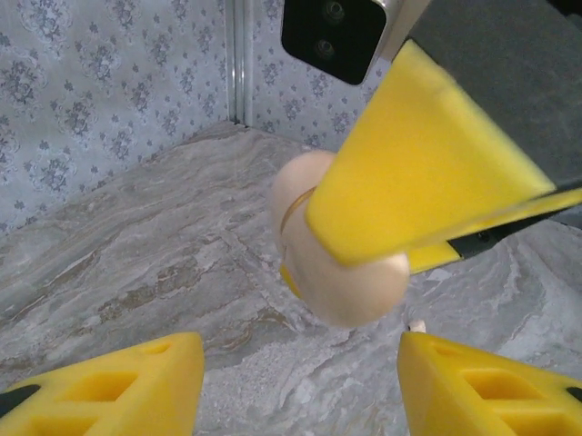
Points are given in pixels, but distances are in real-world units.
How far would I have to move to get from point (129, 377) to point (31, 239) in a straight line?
approx. 46.9 cm
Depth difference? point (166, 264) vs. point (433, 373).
approx. 35.5 cm
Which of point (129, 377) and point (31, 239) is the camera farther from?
point (31, 239)
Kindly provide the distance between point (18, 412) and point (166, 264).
approx. 38.5 cm
